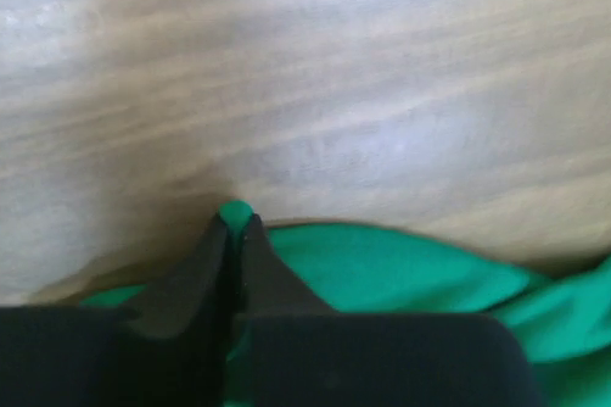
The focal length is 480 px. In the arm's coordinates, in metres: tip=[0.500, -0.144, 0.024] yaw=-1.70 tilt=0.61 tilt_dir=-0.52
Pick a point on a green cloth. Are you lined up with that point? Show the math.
Green cloth: pixel (575, 324)
Going straight down, the gripper lands at: (237, 211)
Error right in the image ~ 0.136 m
Error up in the image ~ -0.063 m
Image right, in the arm's axes = (cos(yaw), sin(yaw)) = (cos(-1.70), sin(-1.70)) = (-0.129, -0.992)
Image up, in the arm's axes = (-sin(yaw), cos(yaw)) = (0.992, -0.129)
Move = error right * image right + error up * image up = 0.136 * (-0.129, -0.992) + (-0.063) * (0.992, -0.129) = (-0.080, -0.127) m
Goal = tip + move = (0.500, -0.144) + (-0.080, -0.127) = (0.420, -0.271) m
Distance to move = sqrt((-0.080)**2 + (-0.127)**2) = 0.150 m
Lined up (within 0.02 m)? 0.150 >= 0.02, so no
